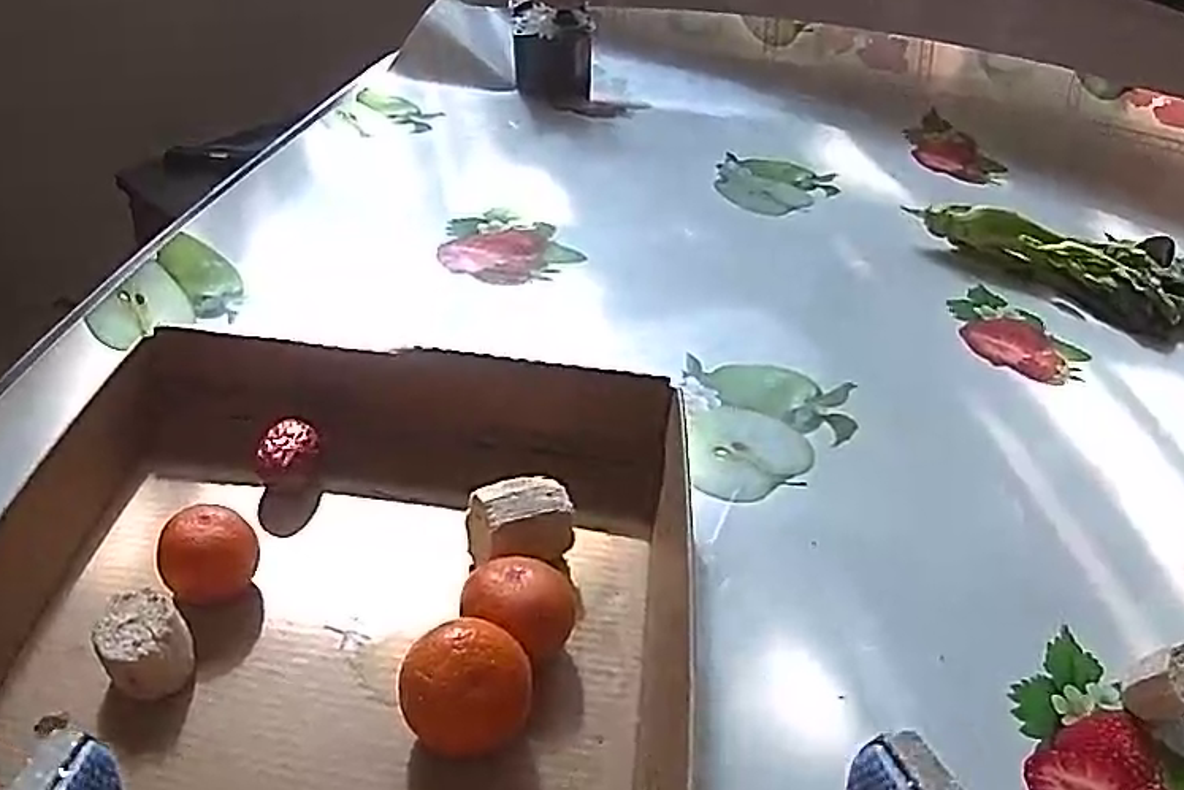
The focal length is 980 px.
[request] If the orange located at [468, 674] is pushed straight away from the round crumbly chunk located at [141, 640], which way does the orange located at [468, 674] slide in the image, left or right?
[reply] Right
[request] Which direction of camera yaw, right or left, would take the round crumbly chunk farther from the middle of the image?
[reply] Right
